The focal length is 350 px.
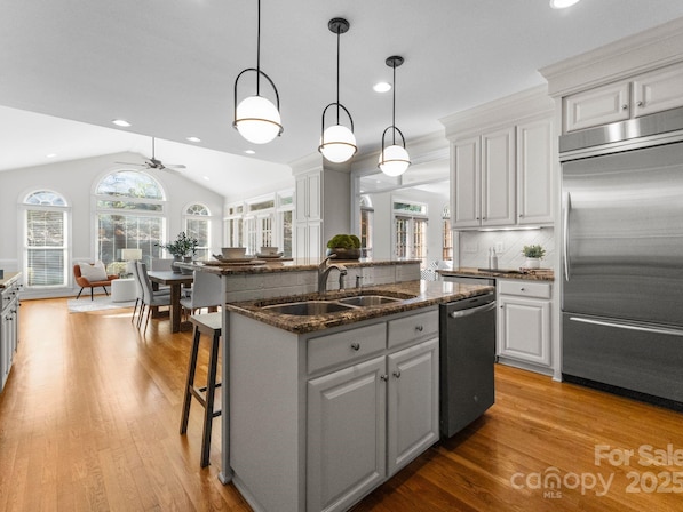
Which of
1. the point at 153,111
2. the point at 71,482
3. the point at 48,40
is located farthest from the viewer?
the point at 153,111

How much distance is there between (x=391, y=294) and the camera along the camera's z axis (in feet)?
7.03

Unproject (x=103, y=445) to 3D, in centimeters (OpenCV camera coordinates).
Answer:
(-141, 112, 210)

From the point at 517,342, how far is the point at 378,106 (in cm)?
276

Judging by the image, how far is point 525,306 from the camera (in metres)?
3.16

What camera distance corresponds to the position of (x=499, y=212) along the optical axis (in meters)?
3.59

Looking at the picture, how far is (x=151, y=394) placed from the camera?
9.25 feet

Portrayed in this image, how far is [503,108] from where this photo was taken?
137 inches

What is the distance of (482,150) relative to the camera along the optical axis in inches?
146

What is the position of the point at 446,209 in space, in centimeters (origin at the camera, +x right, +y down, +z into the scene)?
(300, -132, 993)

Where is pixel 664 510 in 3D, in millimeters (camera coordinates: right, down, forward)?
(1446, 1140, 1547)

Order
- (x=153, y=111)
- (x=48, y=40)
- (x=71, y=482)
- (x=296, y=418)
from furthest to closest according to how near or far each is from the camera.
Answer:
1. (x=153, y=111)
2. (x=48, y=40)
3. (x=71, y=482)
4. (x=296, y=418)

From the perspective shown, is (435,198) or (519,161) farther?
(435,198)

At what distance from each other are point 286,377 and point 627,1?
2894mm

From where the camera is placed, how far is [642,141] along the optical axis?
2.48 meters

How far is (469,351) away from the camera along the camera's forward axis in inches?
82.7

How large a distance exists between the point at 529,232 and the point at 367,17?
2665 millimetres

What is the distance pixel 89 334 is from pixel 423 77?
5.13 meters

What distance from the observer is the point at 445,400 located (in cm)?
197

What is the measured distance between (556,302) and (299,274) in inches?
90.4

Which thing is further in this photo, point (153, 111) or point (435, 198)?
point (435, 198)

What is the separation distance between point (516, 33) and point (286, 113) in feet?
7.98

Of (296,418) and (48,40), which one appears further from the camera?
(48,40)
